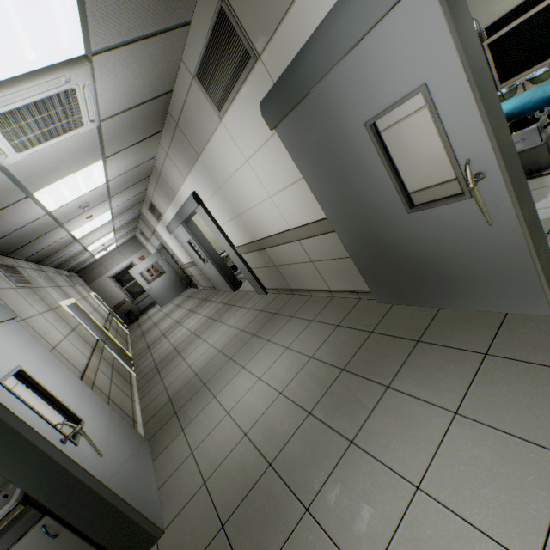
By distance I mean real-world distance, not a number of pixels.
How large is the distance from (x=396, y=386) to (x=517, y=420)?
0.73 metres

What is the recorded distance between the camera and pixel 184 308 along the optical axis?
29.9 ft

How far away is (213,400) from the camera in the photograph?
11.4 ft

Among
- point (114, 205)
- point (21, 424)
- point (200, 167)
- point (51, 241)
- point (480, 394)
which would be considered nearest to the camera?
point (480, 394)

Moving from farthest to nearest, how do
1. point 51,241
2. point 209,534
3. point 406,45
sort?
point 51,241 > point 209,534 > point 406,45

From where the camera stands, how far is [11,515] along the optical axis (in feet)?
6.35

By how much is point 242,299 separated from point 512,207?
516 centimetres

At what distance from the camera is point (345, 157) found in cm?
220

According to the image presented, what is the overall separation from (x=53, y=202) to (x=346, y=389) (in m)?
4.73

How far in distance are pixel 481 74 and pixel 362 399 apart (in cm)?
223

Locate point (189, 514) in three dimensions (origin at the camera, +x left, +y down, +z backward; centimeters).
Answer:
(70, 195, -225)

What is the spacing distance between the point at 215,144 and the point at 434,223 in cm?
276

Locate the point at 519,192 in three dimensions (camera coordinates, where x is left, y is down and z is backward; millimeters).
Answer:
(-1486, -499, -1672)

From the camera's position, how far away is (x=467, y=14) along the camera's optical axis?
4.69ft

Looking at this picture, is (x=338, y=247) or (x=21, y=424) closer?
(x=21, y=424)

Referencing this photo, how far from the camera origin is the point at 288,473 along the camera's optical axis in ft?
6.67

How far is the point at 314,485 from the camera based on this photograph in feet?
6.08

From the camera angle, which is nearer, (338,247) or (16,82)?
(16,82)

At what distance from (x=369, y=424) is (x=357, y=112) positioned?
2.20 metres

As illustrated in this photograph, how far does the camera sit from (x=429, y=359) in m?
2.14

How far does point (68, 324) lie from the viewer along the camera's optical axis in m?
4.89

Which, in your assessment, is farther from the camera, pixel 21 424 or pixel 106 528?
pixel 106 528

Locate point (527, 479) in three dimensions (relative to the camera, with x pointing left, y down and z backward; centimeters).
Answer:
(-119, 97, -130)
